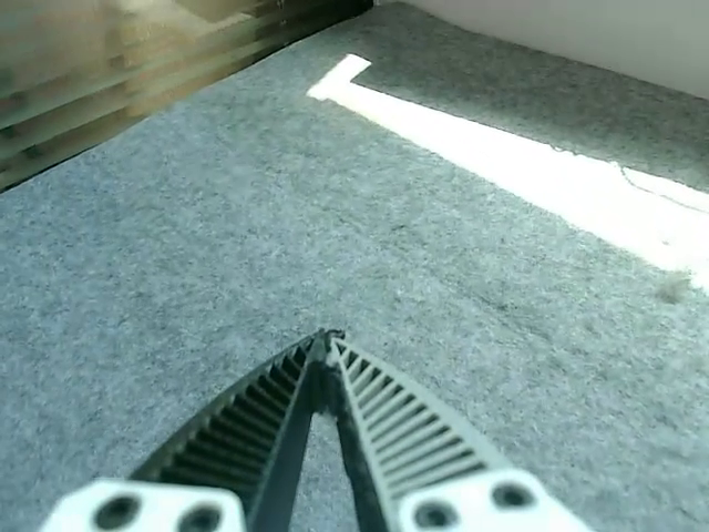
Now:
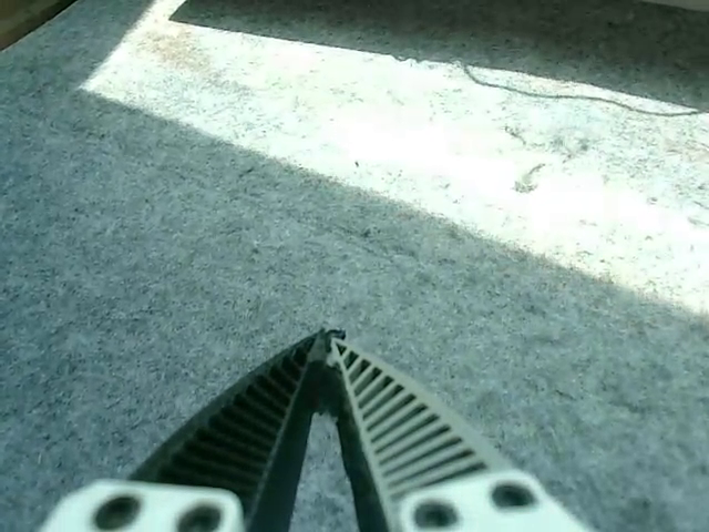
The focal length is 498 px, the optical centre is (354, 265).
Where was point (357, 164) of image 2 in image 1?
[503, 240]
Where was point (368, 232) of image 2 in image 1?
[505, 306]
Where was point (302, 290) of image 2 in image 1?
[436, 346]
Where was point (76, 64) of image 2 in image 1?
[267, 108]
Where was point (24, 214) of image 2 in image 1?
[207, 225]
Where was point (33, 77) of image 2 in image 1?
[230, 112]
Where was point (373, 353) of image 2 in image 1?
[497, 422]
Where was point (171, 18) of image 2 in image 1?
[352, 80]
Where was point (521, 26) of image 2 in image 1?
[684, 138]
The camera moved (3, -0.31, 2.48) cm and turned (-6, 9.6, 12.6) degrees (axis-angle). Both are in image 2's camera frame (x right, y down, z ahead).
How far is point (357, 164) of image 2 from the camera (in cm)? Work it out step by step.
Same point in image 1: (503, 240)
Lens distortion: small
Without the rotation = (503, 240) rotated by (6, -9.6, -12.6) degrees = (403, 167)
Parallax in x = 403 - 357 = 46 px
Pixels from centre = 403 - 354 = 49 px
Depth = (focal length * move right - pixels from centre * move ahead) / parallax = (498 * 3 - 49 * 2.48) / 46 = (1494 - 121.52) / 46 = 1372.48 / 46 = 29.8 cm
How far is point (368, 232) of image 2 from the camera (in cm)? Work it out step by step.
Same point in image 1: (505, 306)
Lens distortion: small
Without the rotation = (505, 306) rotated by (6, -9.6, -12.6) degrees = (418, 230)
Parallax in x = 418 - 368 = 50 px
Pixels from centre = 418 - 354 = 64 px
Depth = (focal length * move right - pixels from centre * move ahead) / parallax = (498 * 3 - 64 * 2.48) / 50 = (1494 - 158.72) / 50 = 1335.28 / 50 = 26.7 cm
